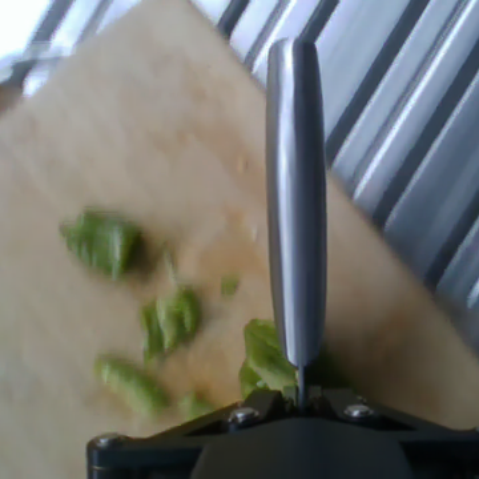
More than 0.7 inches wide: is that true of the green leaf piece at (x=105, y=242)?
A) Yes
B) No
A
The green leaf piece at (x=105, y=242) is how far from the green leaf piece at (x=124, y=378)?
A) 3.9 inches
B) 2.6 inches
B
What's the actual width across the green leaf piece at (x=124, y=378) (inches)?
0.7 inches
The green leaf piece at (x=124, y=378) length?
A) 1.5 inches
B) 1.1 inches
A
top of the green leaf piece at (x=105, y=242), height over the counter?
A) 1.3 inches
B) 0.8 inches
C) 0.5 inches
A
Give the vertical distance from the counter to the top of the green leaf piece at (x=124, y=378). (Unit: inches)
0.8 inches
